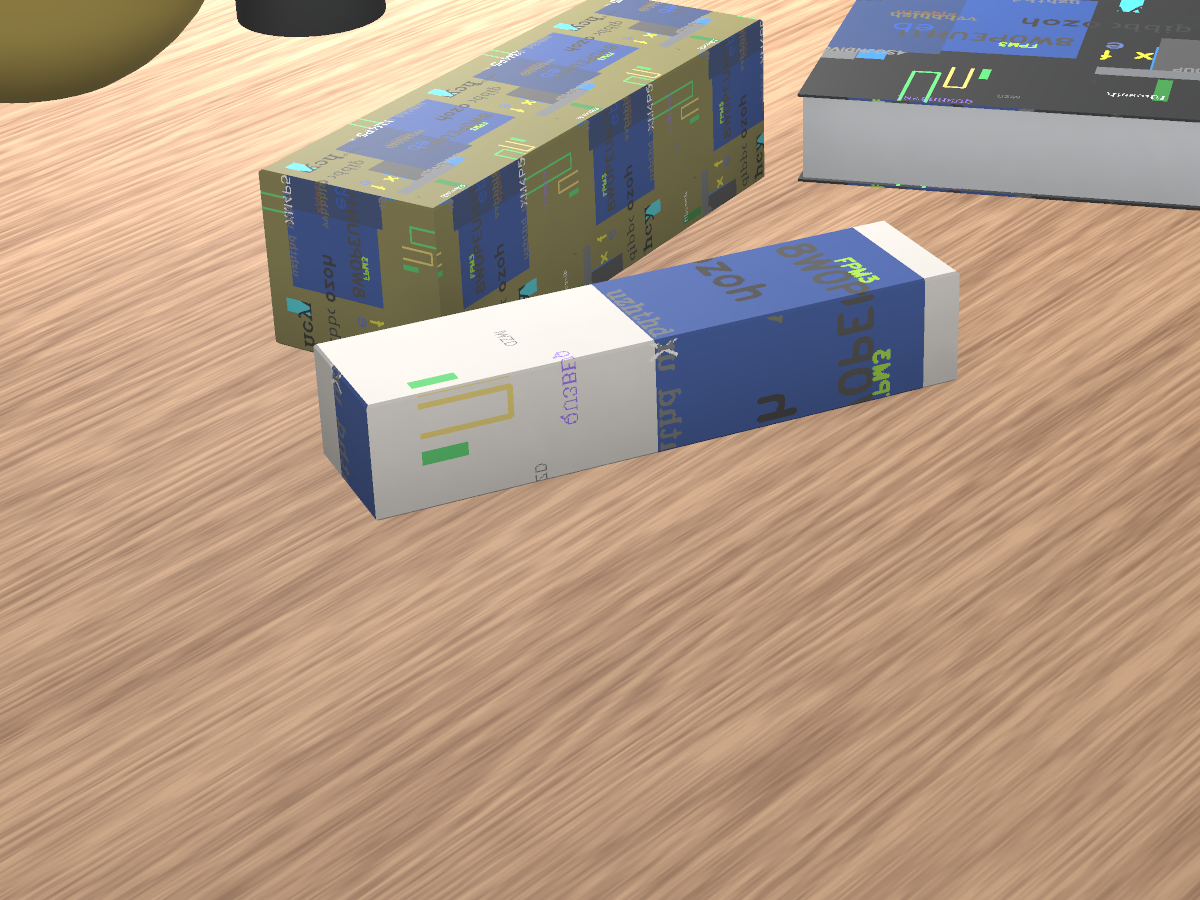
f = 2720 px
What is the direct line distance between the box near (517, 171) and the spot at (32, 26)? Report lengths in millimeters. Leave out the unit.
275

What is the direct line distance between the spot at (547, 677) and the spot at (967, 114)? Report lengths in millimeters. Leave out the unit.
351

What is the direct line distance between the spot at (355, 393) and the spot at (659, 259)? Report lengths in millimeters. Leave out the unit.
197

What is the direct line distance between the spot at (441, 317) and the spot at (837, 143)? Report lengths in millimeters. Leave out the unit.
231

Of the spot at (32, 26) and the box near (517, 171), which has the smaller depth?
box near (517, 171)

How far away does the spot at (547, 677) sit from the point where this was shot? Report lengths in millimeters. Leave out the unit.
707

